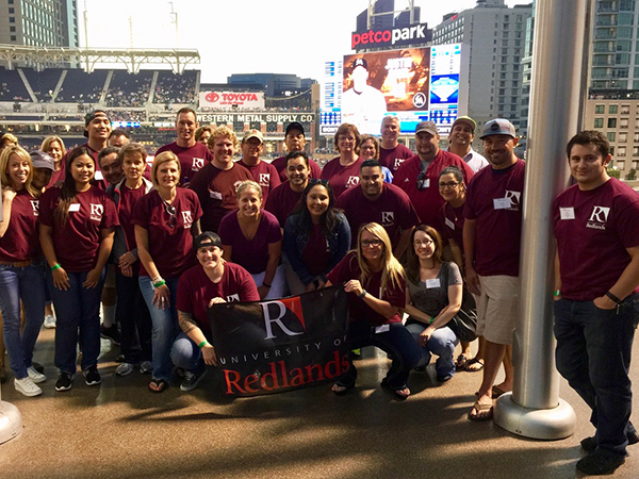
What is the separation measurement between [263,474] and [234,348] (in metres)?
0.97

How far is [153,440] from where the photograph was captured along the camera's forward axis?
3356mm

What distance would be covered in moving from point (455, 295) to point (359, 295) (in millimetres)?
670

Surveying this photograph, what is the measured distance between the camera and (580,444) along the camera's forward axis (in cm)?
329

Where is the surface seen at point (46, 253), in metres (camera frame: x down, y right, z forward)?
(0.10, -1.85, 3.98)

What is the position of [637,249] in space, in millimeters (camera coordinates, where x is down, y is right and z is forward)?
(46, 1444, 2732)

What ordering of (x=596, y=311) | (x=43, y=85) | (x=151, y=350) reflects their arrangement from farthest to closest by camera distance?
(x=43, y=85) → (x=151, y=350) → (x=596, y=311)

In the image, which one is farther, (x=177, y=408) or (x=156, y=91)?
(x=156, y=91)

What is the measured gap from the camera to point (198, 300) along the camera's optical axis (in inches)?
154

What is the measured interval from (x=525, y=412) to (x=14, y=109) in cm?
5481

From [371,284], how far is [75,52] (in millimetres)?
51619

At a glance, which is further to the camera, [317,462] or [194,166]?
[194,166]

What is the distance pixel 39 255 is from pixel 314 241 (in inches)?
76.0

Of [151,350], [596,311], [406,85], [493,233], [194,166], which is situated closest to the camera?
[596,311]

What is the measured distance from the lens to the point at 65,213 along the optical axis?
3.96m

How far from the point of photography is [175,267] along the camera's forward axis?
4180 mm

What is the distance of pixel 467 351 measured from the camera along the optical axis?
4846 mm

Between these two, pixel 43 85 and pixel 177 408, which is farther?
pixel 43 85

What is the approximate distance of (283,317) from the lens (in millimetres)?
3861

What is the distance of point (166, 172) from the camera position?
408 centimetres

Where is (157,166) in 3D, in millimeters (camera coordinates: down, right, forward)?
(-510, -1135, 4123)

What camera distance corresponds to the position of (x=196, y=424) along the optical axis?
3575 mm

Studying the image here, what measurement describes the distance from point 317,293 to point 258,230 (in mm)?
761
